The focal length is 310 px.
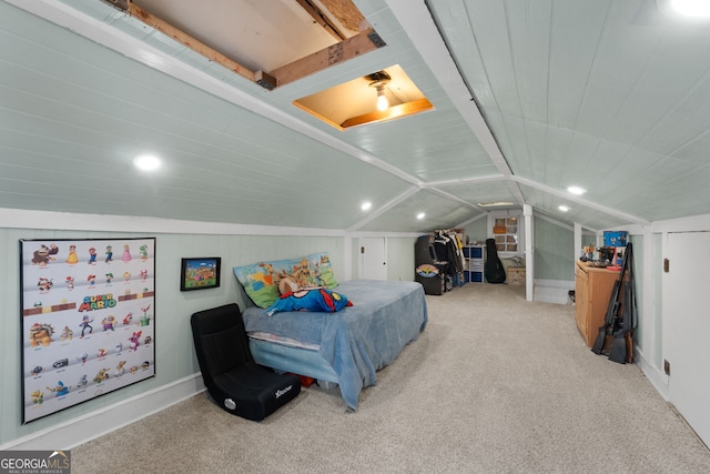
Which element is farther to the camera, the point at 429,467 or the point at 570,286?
the point at 570,286

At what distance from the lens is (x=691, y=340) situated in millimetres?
2205

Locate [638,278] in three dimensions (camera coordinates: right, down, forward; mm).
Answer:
(2970, 430, 3295)

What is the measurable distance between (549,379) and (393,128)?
270 cm

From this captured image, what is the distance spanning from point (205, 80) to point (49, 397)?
220 centimetres

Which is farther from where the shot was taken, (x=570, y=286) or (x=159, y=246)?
(x=570, y=286)

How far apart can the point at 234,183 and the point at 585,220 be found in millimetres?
5190

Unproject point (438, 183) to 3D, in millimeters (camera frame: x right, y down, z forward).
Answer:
(1109, -705, 4164)

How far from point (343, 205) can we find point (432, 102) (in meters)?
2.22

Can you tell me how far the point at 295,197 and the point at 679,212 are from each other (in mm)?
3048

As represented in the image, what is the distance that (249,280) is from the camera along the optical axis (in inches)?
126

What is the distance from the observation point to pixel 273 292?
3.32 meters

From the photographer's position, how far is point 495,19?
0.87 metres

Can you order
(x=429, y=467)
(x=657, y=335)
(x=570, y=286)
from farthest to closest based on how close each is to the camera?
(x=570, y=286) > (x=657, y=335) > (x=429, y=467)

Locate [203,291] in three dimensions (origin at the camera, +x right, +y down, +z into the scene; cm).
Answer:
(-140, 50, 290)

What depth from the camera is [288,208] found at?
3.40m

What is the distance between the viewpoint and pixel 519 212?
329 inches

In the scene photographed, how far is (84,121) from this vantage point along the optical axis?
1508 mm

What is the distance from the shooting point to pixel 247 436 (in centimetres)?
217

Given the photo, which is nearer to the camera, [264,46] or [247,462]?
[264,46]

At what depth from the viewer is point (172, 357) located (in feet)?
8.73

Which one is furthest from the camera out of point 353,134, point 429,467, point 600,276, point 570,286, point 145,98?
point 570,286

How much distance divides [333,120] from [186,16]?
1.16 meters
